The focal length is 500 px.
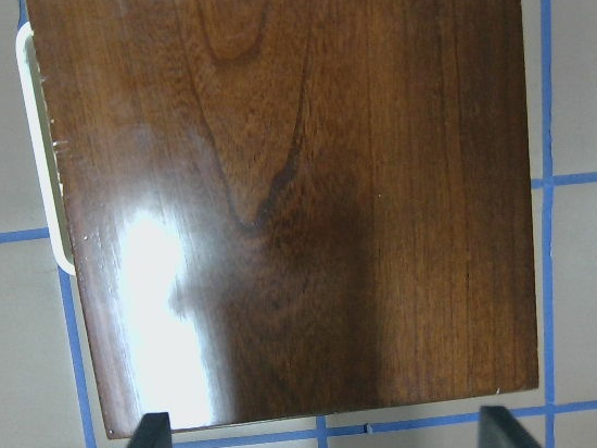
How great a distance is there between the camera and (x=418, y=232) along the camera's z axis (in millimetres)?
287

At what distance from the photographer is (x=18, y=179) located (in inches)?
18.98

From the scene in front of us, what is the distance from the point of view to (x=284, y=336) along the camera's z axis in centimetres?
29.0

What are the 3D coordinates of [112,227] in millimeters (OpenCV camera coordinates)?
(-104, 2, 278)

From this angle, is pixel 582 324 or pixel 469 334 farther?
pixel 582 324

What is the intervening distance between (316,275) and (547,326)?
351 millimetres

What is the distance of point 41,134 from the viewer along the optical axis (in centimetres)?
32.6

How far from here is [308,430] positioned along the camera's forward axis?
524 mm

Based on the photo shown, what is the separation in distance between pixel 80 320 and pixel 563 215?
49.6 cm

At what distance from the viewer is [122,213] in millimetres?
277

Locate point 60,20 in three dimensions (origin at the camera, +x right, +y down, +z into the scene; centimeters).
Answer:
(-12.5, -10.7, 26.4)

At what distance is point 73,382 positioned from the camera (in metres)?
0.507

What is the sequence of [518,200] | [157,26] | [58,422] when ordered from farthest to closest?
1. [58,422]
2. [518,200]
3. [157,26]

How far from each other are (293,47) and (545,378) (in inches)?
17.67

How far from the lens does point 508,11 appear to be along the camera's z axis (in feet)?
0.899

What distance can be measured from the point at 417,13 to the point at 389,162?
3.11 inches

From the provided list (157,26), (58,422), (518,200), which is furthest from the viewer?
(58,422)

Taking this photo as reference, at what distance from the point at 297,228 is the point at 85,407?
36.8 cm

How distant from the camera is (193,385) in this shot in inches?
11.44

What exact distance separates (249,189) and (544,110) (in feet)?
1.167

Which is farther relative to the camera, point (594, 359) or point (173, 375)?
point (594, 359)

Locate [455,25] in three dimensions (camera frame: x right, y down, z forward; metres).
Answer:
(0.083, -0.105, 0.274)
